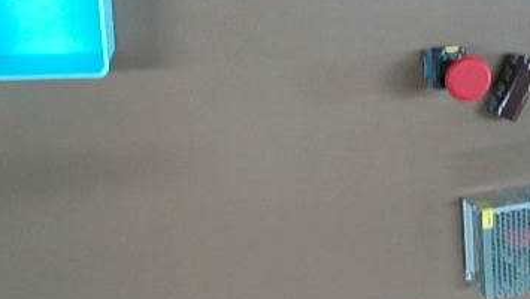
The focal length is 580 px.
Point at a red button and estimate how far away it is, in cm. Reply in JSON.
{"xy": [466, 75], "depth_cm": 47.8}
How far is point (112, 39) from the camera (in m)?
0.506
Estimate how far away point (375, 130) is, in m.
0.563
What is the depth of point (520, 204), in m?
0.556
